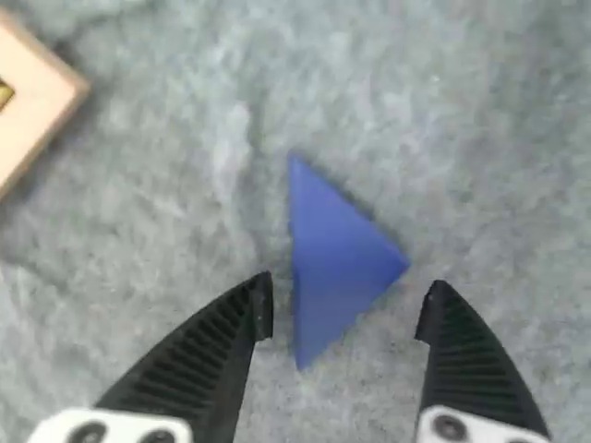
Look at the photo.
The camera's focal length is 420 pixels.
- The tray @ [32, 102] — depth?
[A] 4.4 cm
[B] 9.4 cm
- [B]
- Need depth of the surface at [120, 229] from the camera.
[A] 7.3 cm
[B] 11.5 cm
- [B]
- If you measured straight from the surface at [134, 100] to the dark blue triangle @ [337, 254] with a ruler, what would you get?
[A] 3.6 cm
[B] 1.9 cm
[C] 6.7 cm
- [C]
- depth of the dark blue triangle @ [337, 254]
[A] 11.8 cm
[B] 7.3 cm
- [A]
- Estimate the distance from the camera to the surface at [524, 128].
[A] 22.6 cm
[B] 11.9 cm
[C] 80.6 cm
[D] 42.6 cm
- [B]
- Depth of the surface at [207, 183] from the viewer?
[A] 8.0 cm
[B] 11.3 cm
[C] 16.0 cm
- [B]
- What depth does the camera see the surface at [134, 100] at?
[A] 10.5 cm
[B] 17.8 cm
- [A]
